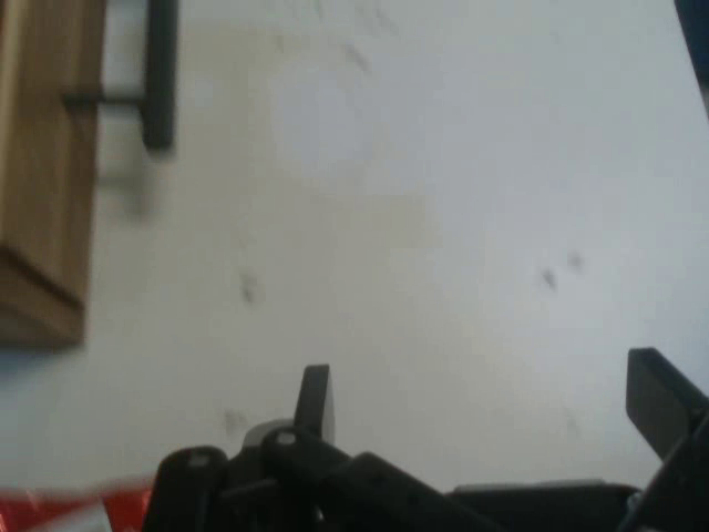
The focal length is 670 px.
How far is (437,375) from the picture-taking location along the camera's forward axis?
1.250ft

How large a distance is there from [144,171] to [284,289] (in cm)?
11.4

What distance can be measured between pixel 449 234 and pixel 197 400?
0.576 ft

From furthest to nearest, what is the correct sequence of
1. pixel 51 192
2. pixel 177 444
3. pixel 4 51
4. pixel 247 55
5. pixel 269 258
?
pixel 247 55 → pixel 269 258 → pixel 177 444 → pixel 51 192 → pixel 4 51

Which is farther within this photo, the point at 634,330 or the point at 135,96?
the point at 634,330

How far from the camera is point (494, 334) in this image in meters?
0.390

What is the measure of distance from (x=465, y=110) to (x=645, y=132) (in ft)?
0.380

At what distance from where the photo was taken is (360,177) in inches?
16.40

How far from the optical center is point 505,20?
1.491 feet

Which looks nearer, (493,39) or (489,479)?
(489,479)

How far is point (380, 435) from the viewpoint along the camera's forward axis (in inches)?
14.53

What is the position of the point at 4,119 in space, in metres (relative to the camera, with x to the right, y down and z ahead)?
(-0.140, -0.059, 0.271)

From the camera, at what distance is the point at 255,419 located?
369 mm

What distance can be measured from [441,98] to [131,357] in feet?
0.816

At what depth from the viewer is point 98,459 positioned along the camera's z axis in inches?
14.14

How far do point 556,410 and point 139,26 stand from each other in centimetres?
35.2

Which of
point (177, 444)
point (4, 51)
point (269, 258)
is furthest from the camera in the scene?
point (269, 258)

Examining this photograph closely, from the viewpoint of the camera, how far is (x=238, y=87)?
43.1 cm

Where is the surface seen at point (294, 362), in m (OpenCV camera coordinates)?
(-0.035, 0.055, 0.379)

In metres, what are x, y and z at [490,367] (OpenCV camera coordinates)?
(0.077, 0.059, 0.384)

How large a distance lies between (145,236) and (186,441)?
122mm

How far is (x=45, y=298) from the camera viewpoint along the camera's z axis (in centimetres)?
32.3

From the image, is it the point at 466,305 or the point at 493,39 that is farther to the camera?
the point at 493,39
